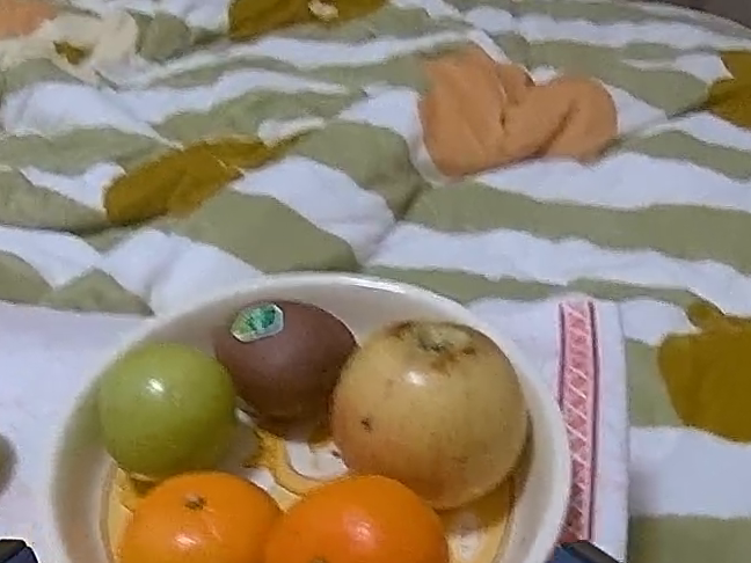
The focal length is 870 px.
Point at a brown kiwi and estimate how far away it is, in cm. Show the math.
Position in the image: (285, 352)
Edges: (250, 412), (302, 303)
Size in pixels = sqrt((302 - 250)**2 + (412 - 303)**2) = 121 px
Actual size ~ 4.9 cm
Depth = focal length * actual size / size in pixels = 870 * 4.9 / 121 = 35.2 cm
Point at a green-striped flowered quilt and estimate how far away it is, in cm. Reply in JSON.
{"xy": [202, 117], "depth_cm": 95.3}
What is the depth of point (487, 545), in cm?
31.4
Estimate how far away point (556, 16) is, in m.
1.101
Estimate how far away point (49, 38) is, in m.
1.106
